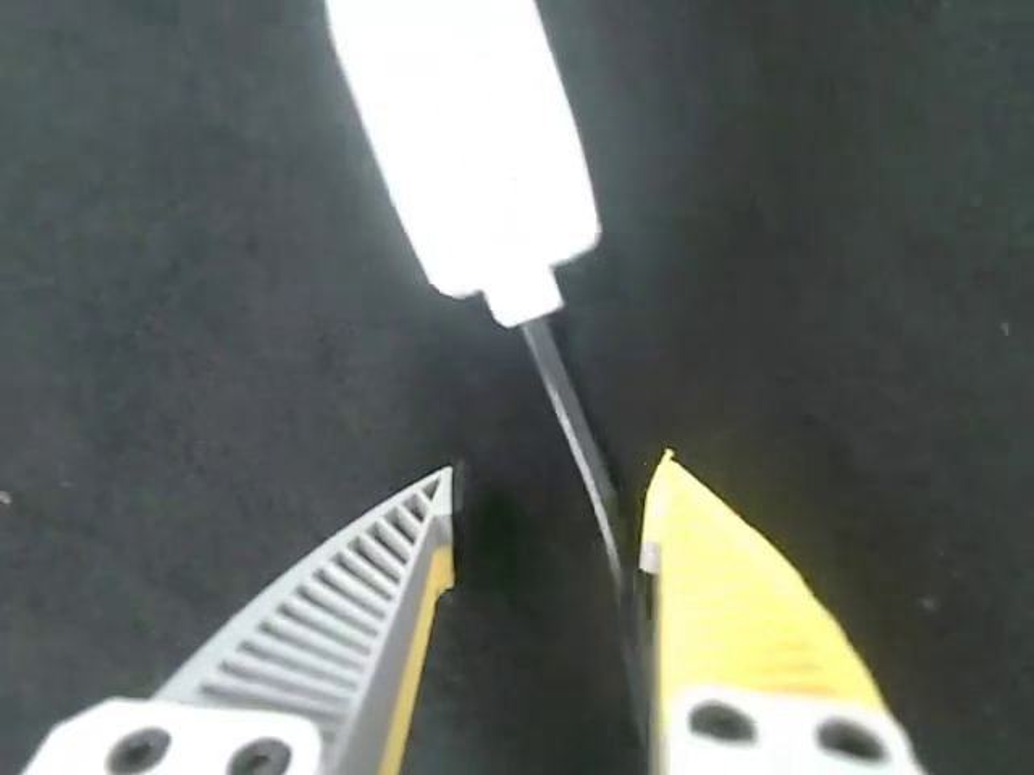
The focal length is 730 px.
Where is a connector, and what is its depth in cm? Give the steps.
Location: (469, 146)
Opposite edges: (383, 175), (570, 113)
Size in pixels = √((570 - 383)² + (175 - 113)²) = 197 px
Physical size ≈ 3.4 cm
Depth = focal length × physical size / size in pixels = 730 × 3.4 / 197 = 12.6 cm
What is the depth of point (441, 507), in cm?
11.5
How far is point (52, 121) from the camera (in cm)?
12.8
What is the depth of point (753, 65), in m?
0.15
